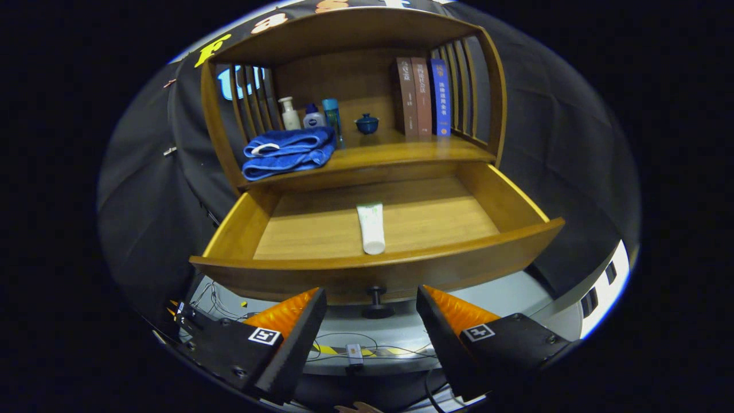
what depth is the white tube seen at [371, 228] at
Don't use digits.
thirty-four centimetres
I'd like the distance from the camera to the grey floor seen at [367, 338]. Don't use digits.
forty-two centimetres
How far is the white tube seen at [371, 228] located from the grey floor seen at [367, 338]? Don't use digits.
thirty-eight centimetres
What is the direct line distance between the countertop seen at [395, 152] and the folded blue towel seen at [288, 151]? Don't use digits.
twenty-one centimetres
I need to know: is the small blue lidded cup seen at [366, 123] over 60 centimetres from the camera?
no
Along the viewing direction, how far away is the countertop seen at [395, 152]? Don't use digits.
thirty-five centimetres
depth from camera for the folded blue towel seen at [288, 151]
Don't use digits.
thirty centimetres
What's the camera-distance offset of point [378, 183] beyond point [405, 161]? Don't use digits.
seventeen centimetres
